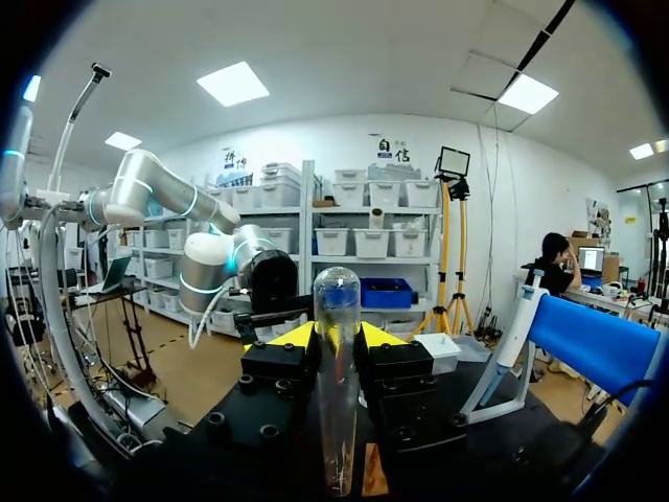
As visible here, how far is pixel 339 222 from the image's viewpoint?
2.300m

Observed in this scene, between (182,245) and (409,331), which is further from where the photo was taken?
(182,245)

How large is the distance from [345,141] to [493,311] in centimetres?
268.7

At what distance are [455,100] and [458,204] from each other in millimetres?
1189

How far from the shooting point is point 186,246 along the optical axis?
0.355 metres

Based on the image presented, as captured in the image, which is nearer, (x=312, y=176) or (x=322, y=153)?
(x=312, y=176)

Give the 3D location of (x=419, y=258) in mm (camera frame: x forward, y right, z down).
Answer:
(1751, 672, 122)

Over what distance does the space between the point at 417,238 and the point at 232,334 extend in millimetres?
2050

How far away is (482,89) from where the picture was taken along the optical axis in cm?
145.9

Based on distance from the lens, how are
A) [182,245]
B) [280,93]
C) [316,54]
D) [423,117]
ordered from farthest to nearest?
[423,117] > [182,245] > [280,93] > [316,54]

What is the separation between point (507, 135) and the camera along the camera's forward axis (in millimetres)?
2057

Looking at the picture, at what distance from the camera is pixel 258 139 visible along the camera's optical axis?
8.277ft

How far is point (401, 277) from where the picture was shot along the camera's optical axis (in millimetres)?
2302

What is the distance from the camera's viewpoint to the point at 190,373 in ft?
4.172

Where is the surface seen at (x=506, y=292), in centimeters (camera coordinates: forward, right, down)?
(206.3, 203.4, 58.5)

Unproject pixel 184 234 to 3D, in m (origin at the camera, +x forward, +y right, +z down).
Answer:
(2.099, -1.784, -0.108)

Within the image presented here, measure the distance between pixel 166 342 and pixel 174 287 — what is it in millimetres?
747

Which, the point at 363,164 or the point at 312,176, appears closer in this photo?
the point at 312,176

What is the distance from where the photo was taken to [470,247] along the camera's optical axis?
7.042 ft

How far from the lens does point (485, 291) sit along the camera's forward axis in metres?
2.112

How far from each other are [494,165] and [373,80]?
1759mm

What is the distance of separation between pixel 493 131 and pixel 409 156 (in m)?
1.358

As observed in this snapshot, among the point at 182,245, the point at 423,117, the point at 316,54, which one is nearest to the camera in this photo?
the point at 316,54
